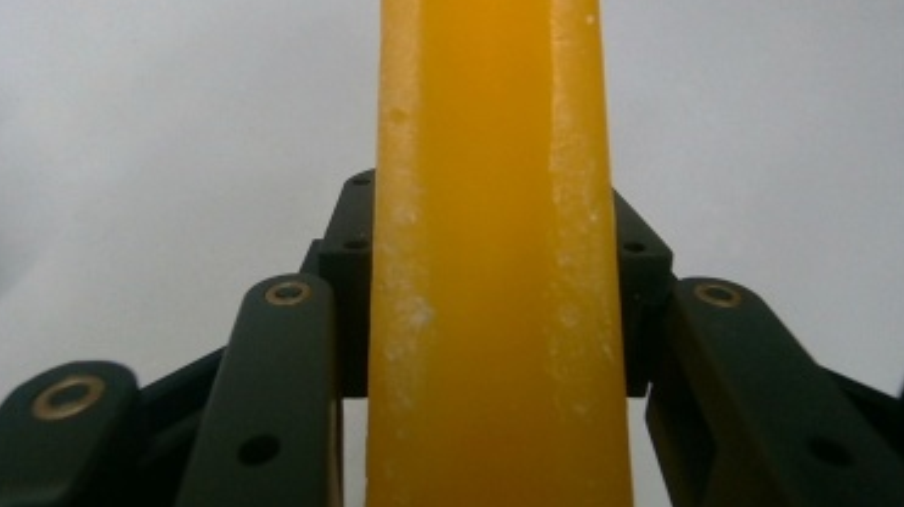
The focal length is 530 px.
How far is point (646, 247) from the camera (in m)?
0.083
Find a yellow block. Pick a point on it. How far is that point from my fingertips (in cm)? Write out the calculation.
Where the fingertips would meet: at (462, 201), depth: about 10.8 cm
Yellow block: at (498, 439), depth: about 6.8 cm
Forward = object depth - fingertip depth = 6.8 - 10.8 = -4.0 cm
Right of the fingertips: about 0.3 cm
Down from the fingertips: about 3.2 cm
Distance = sqrt(forward^2 + right^2 + down^2) = sqrt((-4.0)^2 + 0.3^2 + 3.2^2) = 5.1 cm
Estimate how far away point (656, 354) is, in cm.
8.2
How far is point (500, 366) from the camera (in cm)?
6.9
